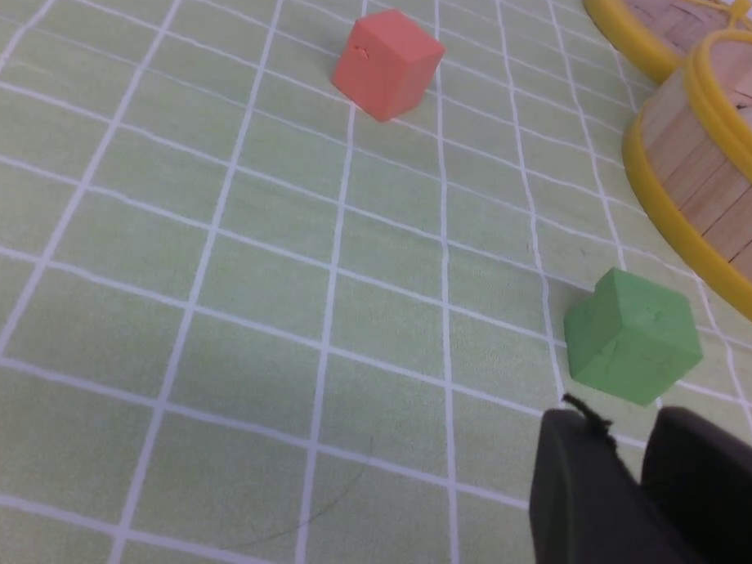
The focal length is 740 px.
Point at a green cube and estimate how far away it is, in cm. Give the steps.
Position in the image: (633, 340)
Endpoints: (567, 312), (695, 364)
Span in pixels = sqrt((695 - 567)^2 + (364 - 312)^2) = 138 px
True span ≈ 5.3 cm
Depth = focal length * true span / span in pixels = 740 * 5.3 / 138 = 28.4 cm
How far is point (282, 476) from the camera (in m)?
0.217
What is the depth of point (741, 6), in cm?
59.3
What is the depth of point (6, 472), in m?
0.189
